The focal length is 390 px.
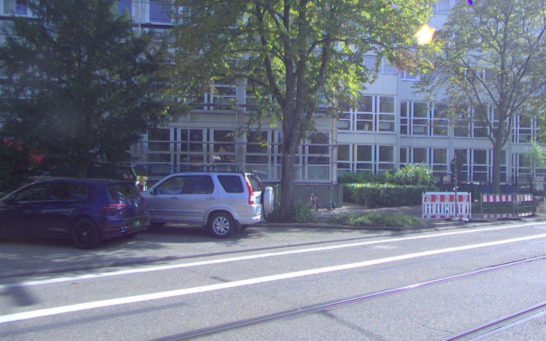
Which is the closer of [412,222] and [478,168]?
[412,222]

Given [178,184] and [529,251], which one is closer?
[529,251]

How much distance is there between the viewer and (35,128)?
11717 mm

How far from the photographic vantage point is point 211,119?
870 inches

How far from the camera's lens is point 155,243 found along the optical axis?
343 inches

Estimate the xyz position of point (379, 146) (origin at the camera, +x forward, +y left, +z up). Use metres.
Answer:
(33.83, -9.19, 2.02)

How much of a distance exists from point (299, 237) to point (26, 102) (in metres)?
8.87

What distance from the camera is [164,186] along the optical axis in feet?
34.8

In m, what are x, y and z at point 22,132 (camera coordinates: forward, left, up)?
(11.84, 7.55, 1.10)

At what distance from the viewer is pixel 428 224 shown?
41.1 ft

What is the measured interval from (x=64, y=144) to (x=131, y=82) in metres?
2.85

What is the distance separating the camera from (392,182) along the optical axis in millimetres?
22739

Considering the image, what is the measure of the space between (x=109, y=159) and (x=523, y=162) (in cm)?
3899

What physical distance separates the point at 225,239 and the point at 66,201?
3529mm

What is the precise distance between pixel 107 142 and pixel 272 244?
751 cm

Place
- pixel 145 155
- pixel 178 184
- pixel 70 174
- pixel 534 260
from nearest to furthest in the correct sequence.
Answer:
pixel 534 260, pixel 178 184, pixel 70 174, pixel 145 155

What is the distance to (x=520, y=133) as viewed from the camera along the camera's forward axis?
127ft

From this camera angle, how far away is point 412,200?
23.8m

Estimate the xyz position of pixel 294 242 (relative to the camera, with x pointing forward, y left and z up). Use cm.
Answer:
(929, -51, -165)

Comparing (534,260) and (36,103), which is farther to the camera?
(36,103)

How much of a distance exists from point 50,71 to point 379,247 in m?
11.5

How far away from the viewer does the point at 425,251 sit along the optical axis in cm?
798

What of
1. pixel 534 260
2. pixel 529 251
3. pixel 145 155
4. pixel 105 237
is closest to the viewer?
pixel 534 260
